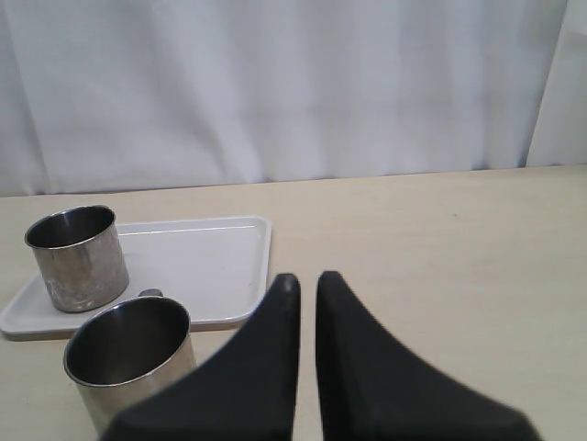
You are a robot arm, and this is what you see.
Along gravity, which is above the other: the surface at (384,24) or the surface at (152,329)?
the surface at (384,24)
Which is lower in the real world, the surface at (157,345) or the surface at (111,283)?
the surface at (111,283)
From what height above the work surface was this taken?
11.9 inches
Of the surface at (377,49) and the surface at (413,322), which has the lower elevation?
the surface at (413,322)
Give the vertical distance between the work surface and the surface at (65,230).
2.6 inches
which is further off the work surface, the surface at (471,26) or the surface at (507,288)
the surface at (471,26)
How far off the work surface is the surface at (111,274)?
1.2 inches
